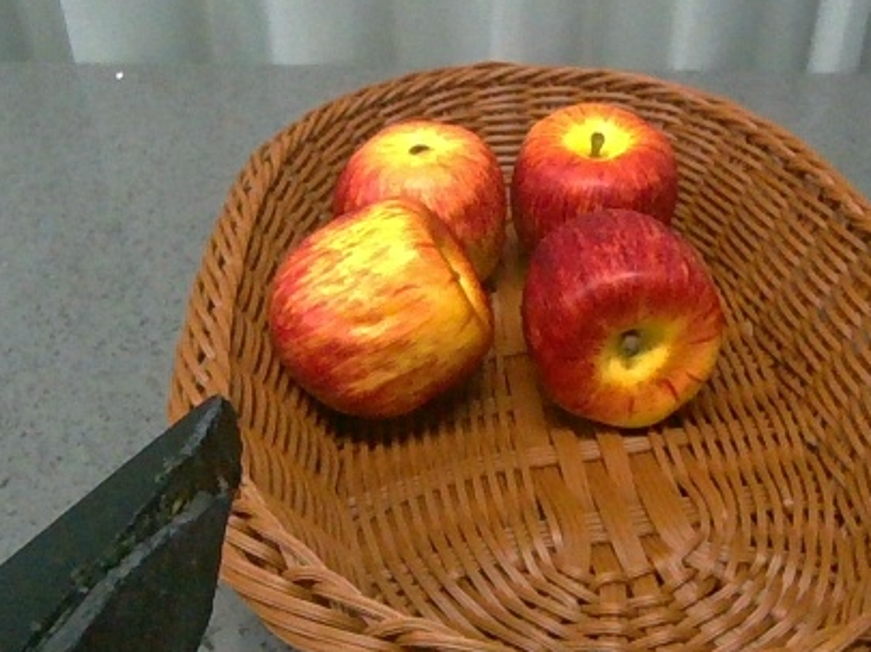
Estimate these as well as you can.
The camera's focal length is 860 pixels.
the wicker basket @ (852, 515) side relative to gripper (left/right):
right
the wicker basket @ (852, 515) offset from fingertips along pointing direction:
10 centimeters
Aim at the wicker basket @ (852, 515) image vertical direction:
down
